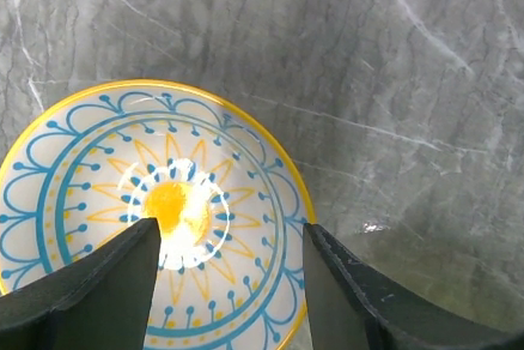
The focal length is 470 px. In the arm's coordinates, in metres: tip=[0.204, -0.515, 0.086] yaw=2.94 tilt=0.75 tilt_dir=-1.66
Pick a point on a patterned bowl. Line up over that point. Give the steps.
Patterned bowl: pixel (168, 186)
Spot straight below the gripper: (249, 200)
Gap right in the image: about -0.038 m
Gap up in the image: about 0.005 m
Image right, in the arm's axes = (cos(yaw), sin(yaw)) = (cos(2.94), sin(2.94)) = (-0.980, 0.200)
Image up, in the arm's axes = (-sin(yaw), cos(yaw)) = (-0.200, -0.980)
Move = gap right * image right + gap up * image up = -0.038 * (-0.980, 0.200) + 0.005 * (-0.200, -0.980) = (0.036, -0.013) m
Goal = tip + move = (0.204, -0.515) + (0.036, -0.013) = (0.240, -0.528) m
Length of the move = sqrt(0.036^2 + (-0.013)^2) = 0.038 m
Already lined up (within 0.02 m)? 0.038 >= 0.02, so no
